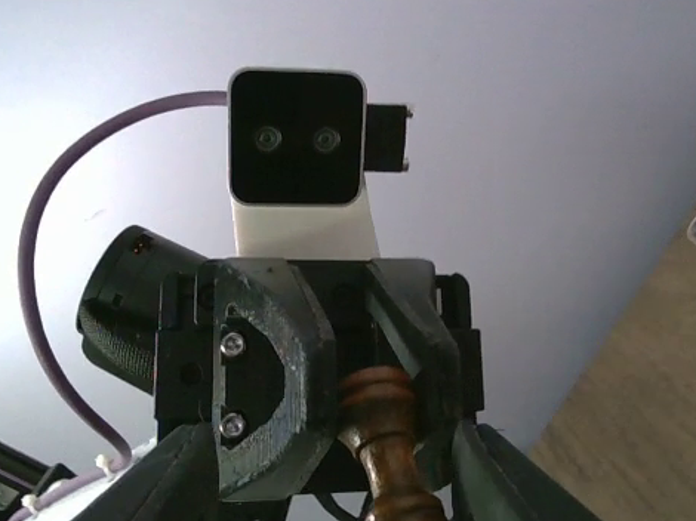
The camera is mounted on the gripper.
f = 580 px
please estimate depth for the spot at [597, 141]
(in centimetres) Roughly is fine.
About 64 cm.

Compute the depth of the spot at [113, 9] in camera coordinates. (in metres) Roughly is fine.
About 0.61 m.

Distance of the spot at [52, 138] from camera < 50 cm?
Nope.

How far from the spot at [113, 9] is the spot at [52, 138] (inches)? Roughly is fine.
About 6 in.

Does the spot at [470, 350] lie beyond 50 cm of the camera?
Nope.

